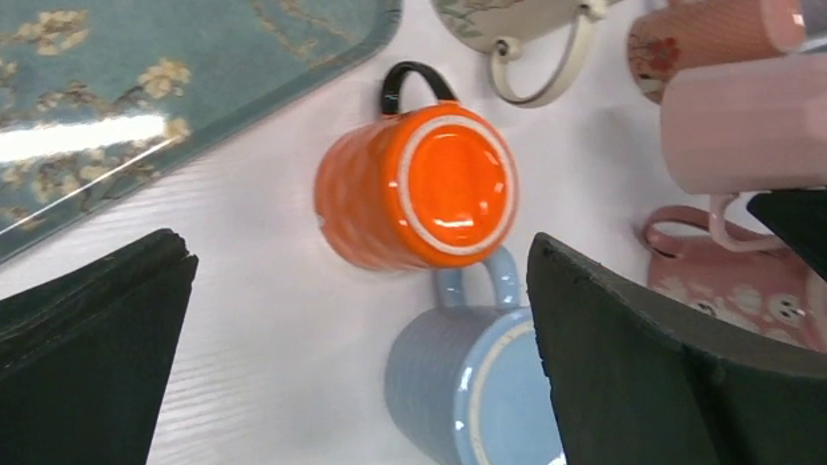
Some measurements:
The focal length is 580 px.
Q1. The arm sets a ruler down so it separates the pink mug at (755,289) from the blue mug at (466,380). Which side of the ruler is the blue mug at (466,380) on in the image, right or left?
A1. left

Q2. Which way would a fan aimed from the pink mug at (755,289) at the orange mug at (414,180) push the air, right or left as seen by the camera?
A2. left

